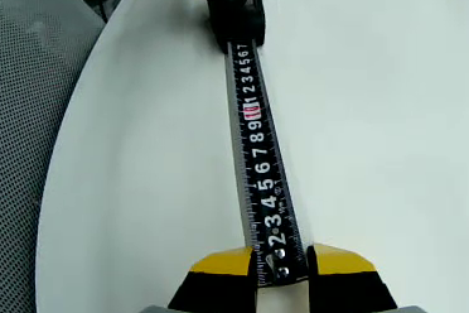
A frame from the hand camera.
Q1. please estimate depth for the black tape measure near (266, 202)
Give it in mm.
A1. 126 millimetres

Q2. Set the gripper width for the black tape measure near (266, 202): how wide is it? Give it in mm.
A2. 24 millimetres

